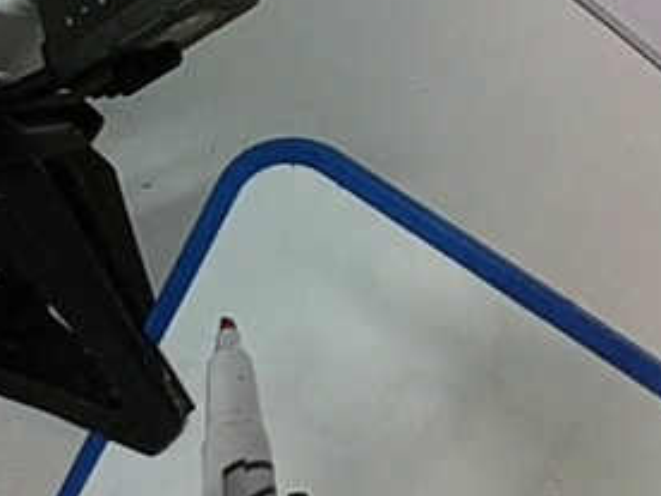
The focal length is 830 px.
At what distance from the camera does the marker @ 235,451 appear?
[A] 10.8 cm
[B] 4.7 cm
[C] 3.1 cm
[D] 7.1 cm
[A]
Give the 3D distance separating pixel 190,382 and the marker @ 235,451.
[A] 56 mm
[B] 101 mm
[B]
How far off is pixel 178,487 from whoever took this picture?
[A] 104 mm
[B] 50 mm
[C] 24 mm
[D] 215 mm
[D]
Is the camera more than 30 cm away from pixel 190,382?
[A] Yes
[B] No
[B]
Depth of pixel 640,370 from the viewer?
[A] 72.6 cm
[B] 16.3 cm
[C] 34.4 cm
[B]
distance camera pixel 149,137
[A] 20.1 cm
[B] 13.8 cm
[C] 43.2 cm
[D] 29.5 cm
[C]
